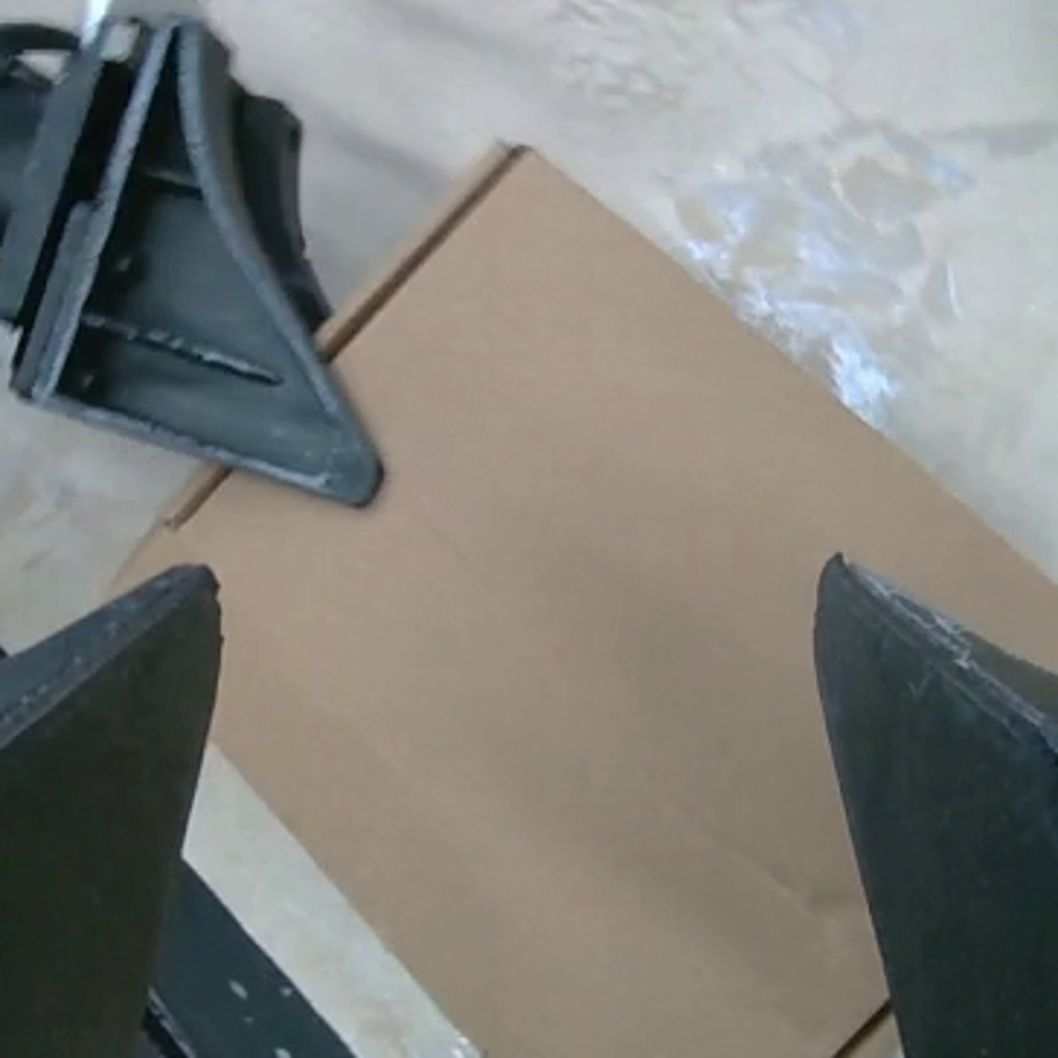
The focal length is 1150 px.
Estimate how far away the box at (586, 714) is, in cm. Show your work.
True size ≈ 15.9 cm
Edges: (387, 944), (847, 415)
Apparent size = √((847 − 387)² + (944 − 415)²) = 701 px
Distance from the camera = focal length × true size / apparent size = 1150 × 15.9 / 701 = 26.1 cm
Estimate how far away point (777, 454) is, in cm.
26.2
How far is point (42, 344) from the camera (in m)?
0.267
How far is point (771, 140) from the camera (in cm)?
37.3
